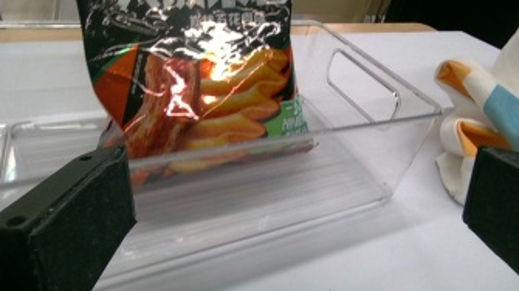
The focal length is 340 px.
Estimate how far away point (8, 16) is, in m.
1.94
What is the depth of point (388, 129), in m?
0.21
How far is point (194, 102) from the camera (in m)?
0.18
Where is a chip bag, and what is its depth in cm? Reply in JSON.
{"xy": [192, 65], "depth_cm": 17.7}
